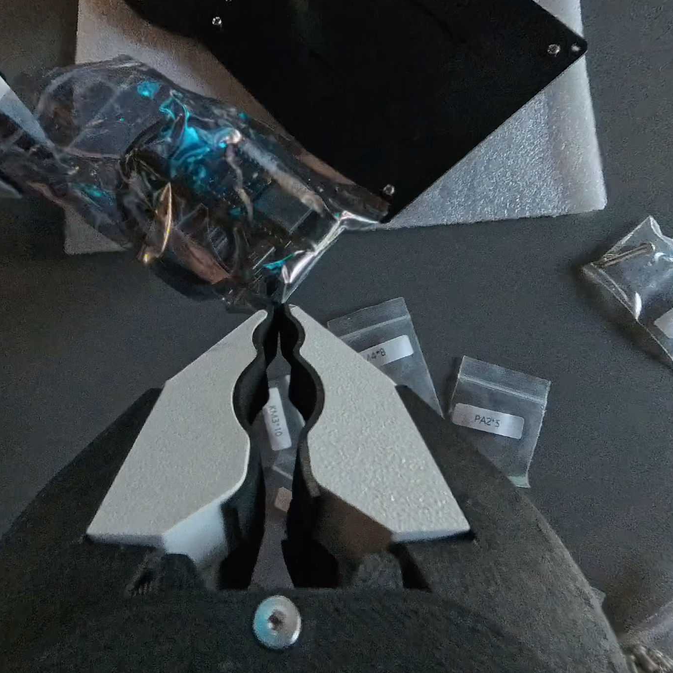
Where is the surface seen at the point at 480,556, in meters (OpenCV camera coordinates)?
(0.021, 0.034, 0.064)

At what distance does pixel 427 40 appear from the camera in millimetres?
216

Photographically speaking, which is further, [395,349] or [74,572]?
[395,349]

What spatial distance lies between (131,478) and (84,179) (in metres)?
0.130

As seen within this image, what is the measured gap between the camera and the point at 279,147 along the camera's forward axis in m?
0.167

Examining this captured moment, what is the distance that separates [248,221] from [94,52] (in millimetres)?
197

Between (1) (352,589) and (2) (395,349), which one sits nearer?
(1) (352,589)

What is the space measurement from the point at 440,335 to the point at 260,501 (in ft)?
0.390

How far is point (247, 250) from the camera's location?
0.141m

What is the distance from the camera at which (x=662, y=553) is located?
18.6cm

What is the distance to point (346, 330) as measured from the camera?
7.94 inches

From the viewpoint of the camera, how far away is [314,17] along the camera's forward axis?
0.722ft

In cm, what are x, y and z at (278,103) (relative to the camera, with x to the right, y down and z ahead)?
(-3.2, -12.4, 21.3)

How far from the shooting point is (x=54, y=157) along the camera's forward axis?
0.143m

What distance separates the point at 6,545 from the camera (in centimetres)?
5.5

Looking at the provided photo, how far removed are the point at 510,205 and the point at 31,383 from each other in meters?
0.270

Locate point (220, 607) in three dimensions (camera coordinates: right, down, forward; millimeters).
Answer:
(-15, 35, 49)

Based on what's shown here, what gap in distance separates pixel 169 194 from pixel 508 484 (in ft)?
0.457

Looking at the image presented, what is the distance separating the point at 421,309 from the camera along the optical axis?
205mm

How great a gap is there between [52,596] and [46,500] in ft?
0.060
